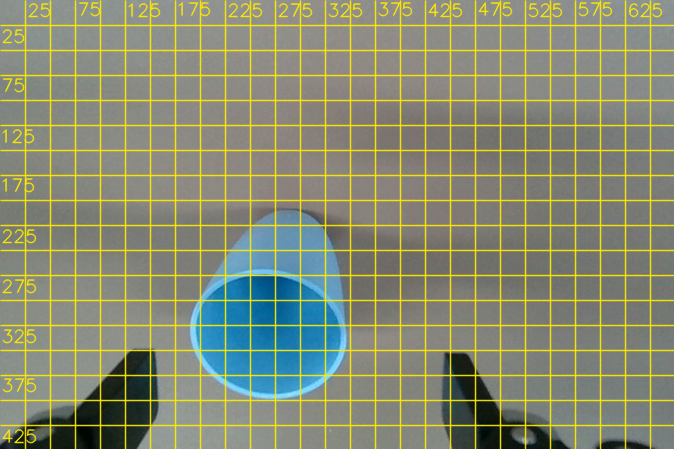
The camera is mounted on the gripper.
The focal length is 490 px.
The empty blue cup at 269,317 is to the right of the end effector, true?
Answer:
No
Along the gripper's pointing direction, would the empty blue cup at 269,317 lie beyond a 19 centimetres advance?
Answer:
No
